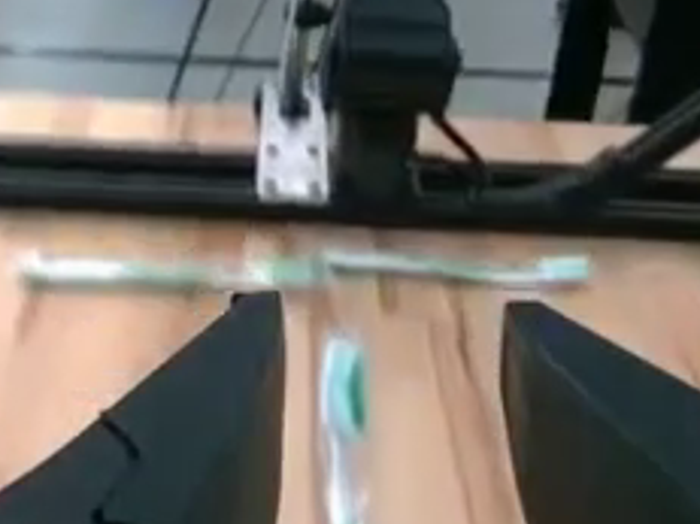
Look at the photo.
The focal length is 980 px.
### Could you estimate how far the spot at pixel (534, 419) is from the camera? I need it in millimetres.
96 millimetres

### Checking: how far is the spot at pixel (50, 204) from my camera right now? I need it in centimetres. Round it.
68 centimetres

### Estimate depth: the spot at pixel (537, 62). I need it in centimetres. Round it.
313 centimetres

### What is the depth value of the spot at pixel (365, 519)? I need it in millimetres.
485 millimetres

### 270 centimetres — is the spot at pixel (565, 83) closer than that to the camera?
yes

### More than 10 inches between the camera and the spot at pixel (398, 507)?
yes

